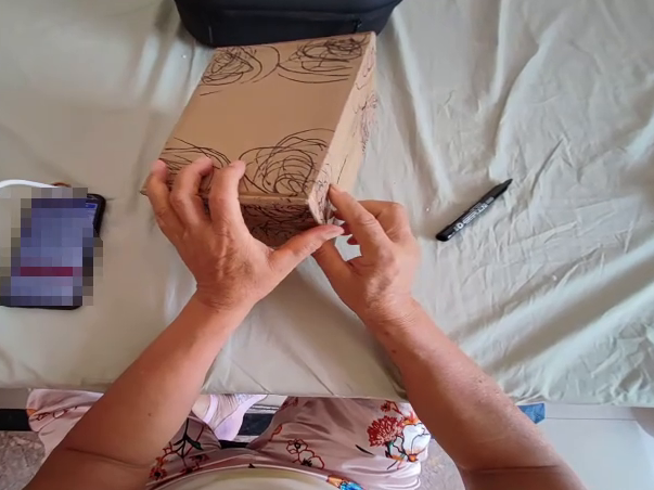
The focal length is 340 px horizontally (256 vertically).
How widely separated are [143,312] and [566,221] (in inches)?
18.85

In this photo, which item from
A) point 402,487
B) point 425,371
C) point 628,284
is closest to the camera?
point 425,371

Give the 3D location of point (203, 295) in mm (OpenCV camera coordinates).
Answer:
(-102, 56, 268)

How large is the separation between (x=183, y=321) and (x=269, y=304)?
0.09m

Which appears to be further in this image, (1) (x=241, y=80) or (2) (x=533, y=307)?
(2) (x=533, y=307)

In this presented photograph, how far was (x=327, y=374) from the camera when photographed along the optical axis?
1.053ft

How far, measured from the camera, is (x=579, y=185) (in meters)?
0.47

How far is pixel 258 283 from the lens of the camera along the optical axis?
260 mm

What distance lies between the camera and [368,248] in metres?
0.27

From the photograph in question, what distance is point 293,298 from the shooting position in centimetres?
34.1

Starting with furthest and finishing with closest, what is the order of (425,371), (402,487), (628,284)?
(628,284) > (402,487) > (425,371)

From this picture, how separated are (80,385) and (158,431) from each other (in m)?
0.10

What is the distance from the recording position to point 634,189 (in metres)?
0.48

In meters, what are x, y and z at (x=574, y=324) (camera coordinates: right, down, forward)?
(0.246, 0.110, 0.391)

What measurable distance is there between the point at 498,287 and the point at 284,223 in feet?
0.83

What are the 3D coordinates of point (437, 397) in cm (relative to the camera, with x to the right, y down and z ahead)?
(9.2, 17.1, 29.3)

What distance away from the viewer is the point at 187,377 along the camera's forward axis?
255 mm

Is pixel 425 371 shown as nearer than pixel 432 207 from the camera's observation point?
Yes

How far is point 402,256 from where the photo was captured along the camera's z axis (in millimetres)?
272

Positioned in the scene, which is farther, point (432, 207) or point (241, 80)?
point (432, 207)

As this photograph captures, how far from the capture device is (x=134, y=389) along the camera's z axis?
9.39 inches

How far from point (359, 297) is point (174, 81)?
0.43m

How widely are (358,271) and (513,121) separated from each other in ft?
1.23
